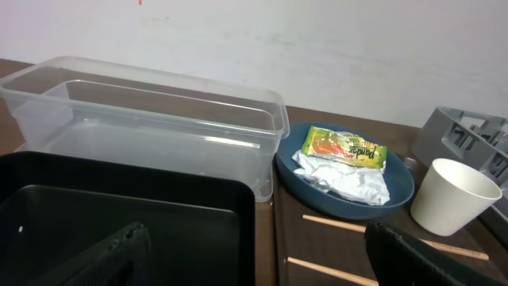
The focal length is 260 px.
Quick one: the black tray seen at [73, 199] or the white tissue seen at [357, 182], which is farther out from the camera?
the white tissue
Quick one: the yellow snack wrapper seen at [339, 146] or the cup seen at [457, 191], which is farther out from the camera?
the yellow snack wrapper
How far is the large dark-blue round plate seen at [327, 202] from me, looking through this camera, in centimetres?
31.3 cm
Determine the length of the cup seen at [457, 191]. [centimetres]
10.0 cm
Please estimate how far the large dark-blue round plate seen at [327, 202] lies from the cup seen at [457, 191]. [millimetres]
153 mm
